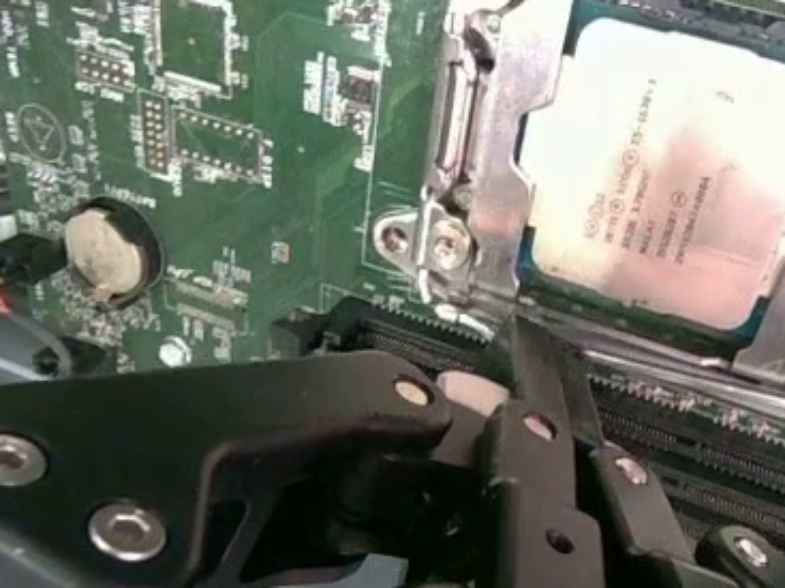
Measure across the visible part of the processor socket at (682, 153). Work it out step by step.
Actual size ≈ 4.3 cm
Edges: (640, 306), (714, 40)
Apparent size = √((714 - 640)² + (306 - 40)²) = 276 px
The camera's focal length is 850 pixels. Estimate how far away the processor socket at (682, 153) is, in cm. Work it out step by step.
Depth = focal length × actual size / apparent size = 850 × 4.3 / 276 = 13.2 cm
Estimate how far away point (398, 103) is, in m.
0.151
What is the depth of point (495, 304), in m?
0.165
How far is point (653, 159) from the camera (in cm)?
13.3
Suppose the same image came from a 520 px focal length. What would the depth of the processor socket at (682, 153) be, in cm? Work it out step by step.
Depth = focal length × actual size / apparent size = 520 × 4.3 / 276 = 8.1 cm
